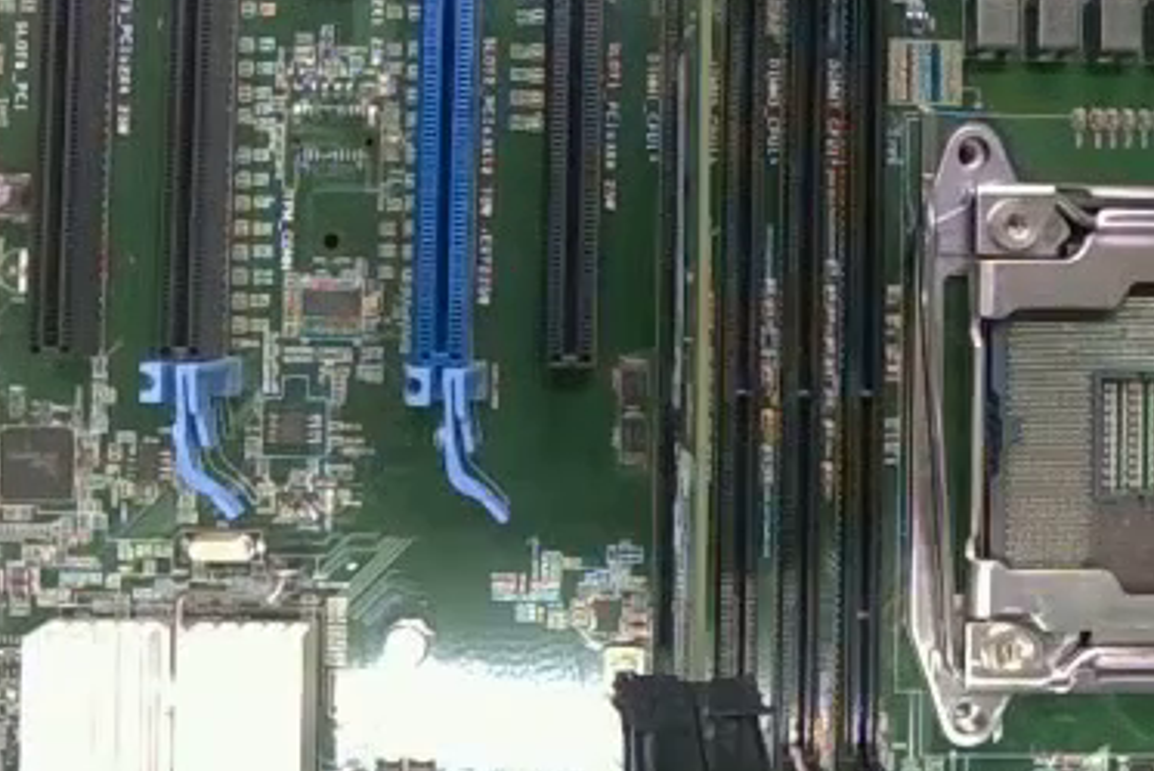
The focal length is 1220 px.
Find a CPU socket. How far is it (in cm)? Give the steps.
Pixel: (1146, 503)
Opposite edges: (1152, 190), (1152, 692)
Apparent span = 692 − 190 = 502 px
Physical span ≈ 8.3 cm
Depth = focal length × physical span / apparent span = 1220 × 8.3 / 502 = 20.2 cm
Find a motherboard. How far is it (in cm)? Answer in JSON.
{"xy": [790, 116], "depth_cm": 20.4}
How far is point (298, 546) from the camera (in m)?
0.20
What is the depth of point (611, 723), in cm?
20.1
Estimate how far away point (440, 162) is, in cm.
19.7
